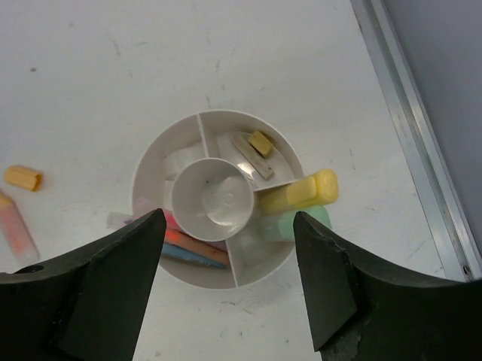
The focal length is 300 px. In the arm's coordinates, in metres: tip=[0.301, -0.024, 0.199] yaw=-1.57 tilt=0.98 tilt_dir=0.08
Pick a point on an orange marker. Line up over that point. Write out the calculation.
Orange marker: at (176, 238)
Going straight down, the gripper lands at: (243, 215)
Error right in the image ~ -0.059 m
Error up in the image ~ -0.020 m
Image right, in the arm's axes = (cos(yaw), sin(yaw)) = (cos(-1.57), sin(-1.57)) = (0.001, -1.000)
Image up, in the arm's axes = (-sin(yaw), cos(yaw)) = (1.000, 0.001)
Move = error right * image right + error up * image up = -0.059 * (0.001, -1.000) + (-0.020) * (1.000, 0.001) = (-0.020, 0.059) m
Target = tip + move = (0.301, -0.024) + (-0.020, 0.059) = (0.281, 0.035) m
Length of the move = sqrt((-0.020)**2 + 0.059**2) = 0.062 m
Lined up before moving (within 0.02 m)? 0.062 >= 0.02, so no
